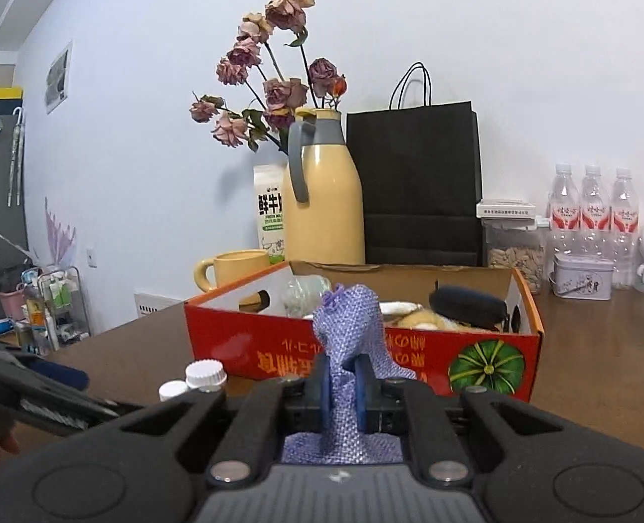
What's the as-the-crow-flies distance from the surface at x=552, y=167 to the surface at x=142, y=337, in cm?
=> That's roughly 76 centimetres.
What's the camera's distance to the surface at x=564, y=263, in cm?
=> It's roughly 50 centimetres from the lens.
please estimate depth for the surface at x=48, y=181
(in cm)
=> It's roughly 169 centimetres from the lens.
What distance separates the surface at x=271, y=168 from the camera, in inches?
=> The depth is 29 inches.
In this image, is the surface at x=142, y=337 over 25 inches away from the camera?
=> no
